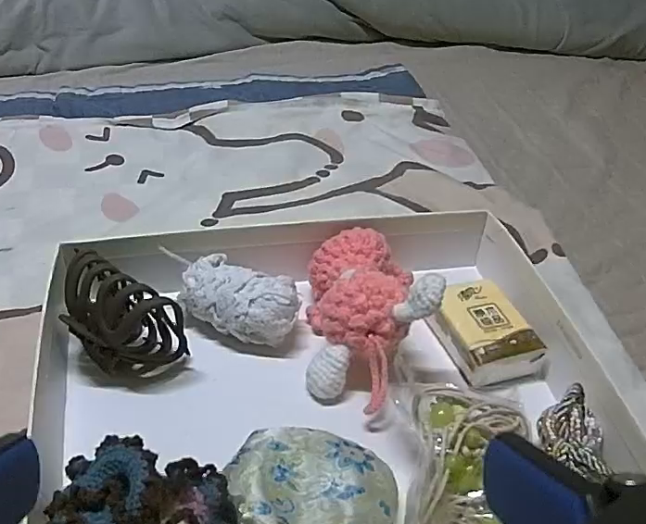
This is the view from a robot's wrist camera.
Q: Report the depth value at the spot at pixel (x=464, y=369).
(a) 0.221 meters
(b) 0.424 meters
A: b
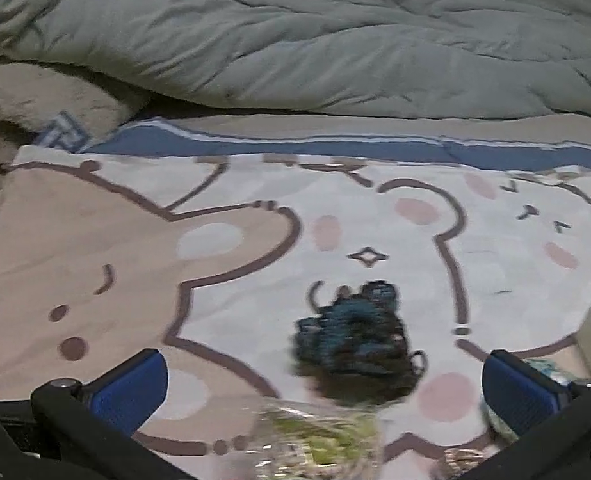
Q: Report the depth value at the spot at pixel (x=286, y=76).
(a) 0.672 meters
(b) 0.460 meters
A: a
